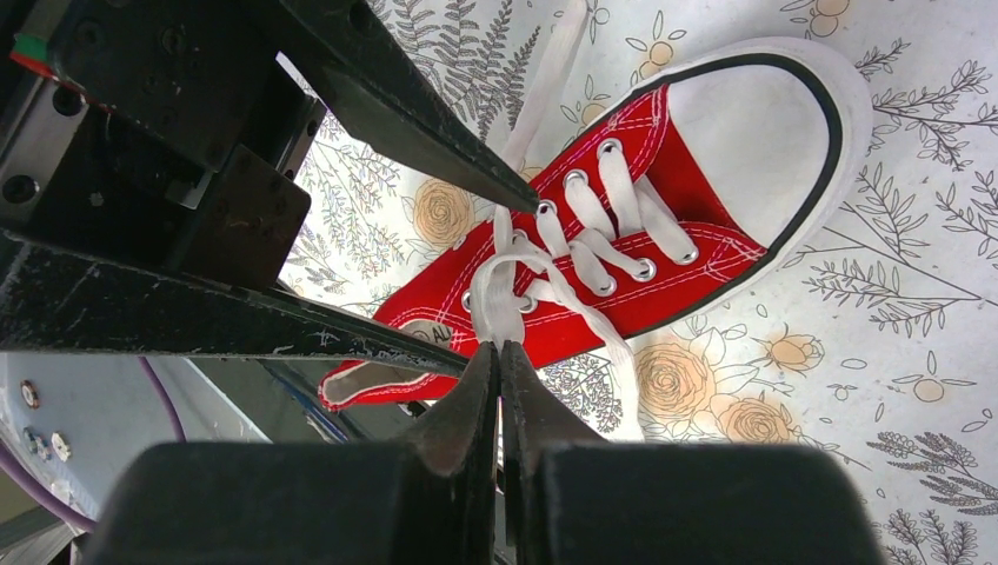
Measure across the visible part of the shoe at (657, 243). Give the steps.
Real size ≈ 8.4 cm
Edge pixels: (572, 144), (712, 306)
Size in the image = √((712 - 572)² + (306 - 144)²) = 214 px
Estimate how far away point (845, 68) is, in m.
0.175
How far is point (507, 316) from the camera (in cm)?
19.6
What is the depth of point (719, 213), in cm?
17.9
